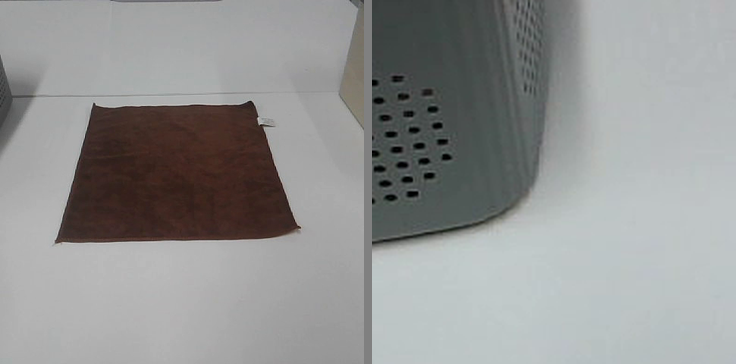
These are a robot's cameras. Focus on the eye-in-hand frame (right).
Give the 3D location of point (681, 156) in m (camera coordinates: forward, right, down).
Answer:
(0.506, 0.070, -0.014)

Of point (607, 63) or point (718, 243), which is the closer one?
point (718, 243)

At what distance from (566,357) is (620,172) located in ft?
0.401

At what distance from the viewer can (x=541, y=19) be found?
0.572m

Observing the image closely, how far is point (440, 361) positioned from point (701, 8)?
298 millimetres

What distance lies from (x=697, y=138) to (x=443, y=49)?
17.5 cm

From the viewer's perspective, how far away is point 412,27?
15.20 inches

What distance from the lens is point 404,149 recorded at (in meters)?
0.433

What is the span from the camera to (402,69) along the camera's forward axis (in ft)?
1.314

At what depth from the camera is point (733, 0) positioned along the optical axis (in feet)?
1.969

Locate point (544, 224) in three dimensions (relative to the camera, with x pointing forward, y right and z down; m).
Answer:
(0.482, -0.005, 0.022)

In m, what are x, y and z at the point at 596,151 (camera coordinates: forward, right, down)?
(0.515, 0.023, -0.017)

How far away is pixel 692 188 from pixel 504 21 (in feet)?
0.463

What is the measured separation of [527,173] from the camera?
19.10 inches

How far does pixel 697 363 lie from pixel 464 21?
0.597 ft

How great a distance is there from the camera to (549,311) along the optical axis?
1.452ft

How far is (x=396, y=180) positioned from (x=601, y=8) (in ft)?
0.731

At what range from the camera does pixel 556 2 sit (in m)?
0.617

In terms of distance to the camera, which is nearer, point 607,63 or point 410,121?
point 410,121

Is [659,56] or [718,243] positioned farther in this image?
[659,56]

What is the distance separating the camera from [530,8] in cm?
50.4
